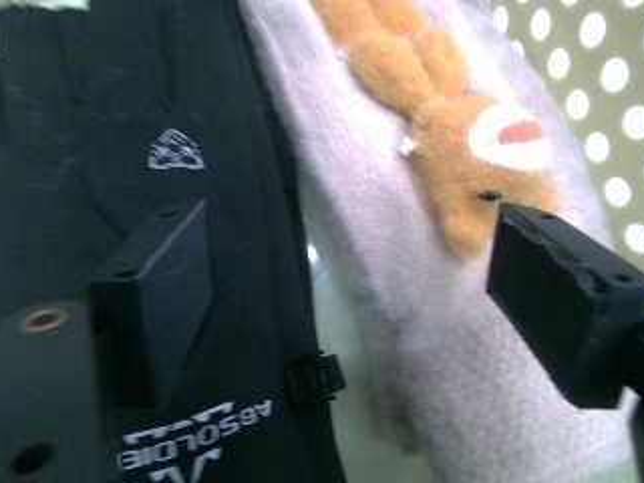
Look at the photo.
**Question:** Tell me the distance from the camera to the point at 331,439. Use mm.
**Answer:** It's about 125 mm away.

**Question:** Compared with the point at 606,168, is the point at 131,343 farther from the camera? True or false?
**Answer:** false

**Question:** Is the point at 443,202 nearer than 300 mm to the camera or not? True or false?
**Answer:** true

**Question:** I need to know: is the point at 155,97 over 180 mm from the camera? True or false?
**Answer:** false

**Question:** Please tell me the depth of the point at 391,391 as seen from the camera. Use mm.
**Answer:** Estimated at 127 mm.

**Question:** Estimate, in the real 3D scene, the distance from the point at 131,343 to the point at 580,198. Use mm.
**Answer:** They're about 129 mm apart.

**Question:** How far is the point at 580,198 from where the picture was taken (mm)?
**Answer:** Estimated at 132 mm.

